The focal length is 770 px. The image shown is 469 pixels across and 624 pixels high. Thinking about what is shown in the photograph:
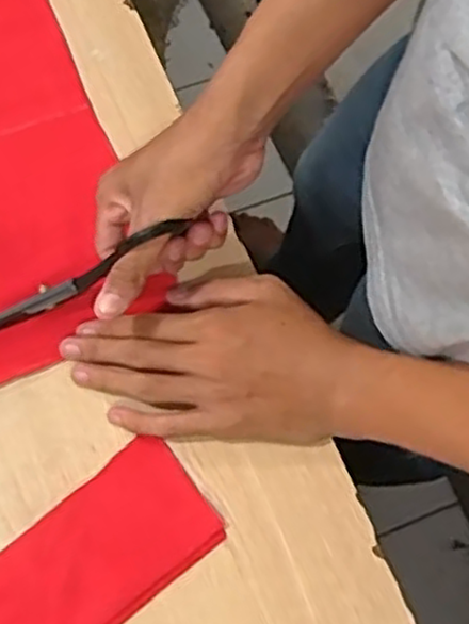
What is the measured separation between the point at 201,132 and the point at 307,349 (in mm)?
156

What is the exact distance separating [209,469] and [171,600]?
81 mm

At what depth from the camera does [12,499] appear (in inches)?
20.17

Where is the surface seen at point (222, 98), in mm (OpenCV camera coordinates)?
(-7, -125, 442)

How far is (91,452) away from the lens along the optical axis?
0.53m

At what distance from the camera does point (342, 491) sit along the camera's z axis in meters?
0.54

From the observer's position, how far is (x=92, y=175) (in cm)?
59.6

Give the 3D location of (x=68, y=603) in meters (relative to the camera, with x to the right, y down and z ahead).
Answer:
(-0.103, 0.176, 0.495)

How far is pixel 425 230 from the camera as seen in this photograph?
0.44 meters

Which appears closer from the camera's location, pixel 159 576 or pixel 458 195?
pixel 458 195

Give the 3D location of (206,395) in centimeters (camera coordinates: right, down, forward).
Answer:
(-1.9, 5.2, 50.9)

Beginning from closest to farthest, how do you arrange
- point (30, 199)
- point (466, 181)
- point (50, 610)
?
point (466, 181), point (50, 610), point (30, 199)

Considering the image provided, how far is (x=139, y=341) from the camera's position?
52.7 cm

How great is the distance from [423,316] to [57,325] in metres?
0.24

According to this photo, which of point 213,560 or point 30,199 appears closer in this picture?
point 213,560

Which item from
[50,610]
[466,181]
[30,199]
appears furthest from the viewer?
[30,199]

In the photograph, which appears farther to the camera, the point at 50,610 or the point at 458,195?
the point at 50,610

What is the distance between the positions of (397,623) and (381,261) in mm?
219

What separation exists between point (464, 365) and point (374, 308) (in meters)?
0.08

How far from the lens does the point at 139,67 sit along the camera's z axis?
2.030ft

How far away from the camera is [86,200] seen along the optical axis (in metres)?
0.59

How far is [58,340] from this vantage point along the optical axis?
1.763 ft

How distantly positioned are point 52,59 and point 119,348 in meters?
0.27
